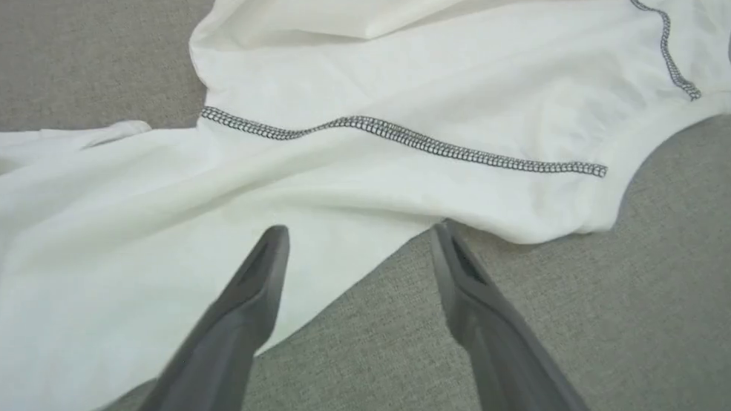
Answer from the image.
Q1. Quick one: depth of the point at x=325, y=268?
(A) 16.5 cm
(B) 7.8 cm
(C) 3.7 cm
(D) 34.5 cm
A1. (A) 16.5 cm

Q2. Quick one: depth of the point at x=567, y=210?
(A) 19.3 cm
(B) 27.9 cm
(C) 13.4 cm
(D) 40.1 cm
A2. (A) 19.3 cm

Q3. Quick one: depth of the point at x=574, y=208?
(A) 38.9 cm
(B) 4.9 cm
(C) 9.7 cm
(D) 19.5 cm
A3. (D) 19.5 cm

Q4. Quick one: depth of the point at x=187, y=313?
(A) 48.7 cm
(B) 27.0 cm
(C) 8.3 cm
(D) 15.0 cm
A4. (D) 15.0 cm

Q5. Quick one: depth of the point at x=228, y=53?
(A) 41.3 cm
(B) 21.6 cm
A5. (B) 21.6 cm

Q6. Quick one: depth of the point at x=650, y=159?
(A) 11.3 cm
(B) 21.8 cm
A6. (B) 21.8 cm

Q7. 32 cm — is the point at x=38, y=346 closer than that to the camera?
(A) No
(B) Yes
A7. (B) Yes

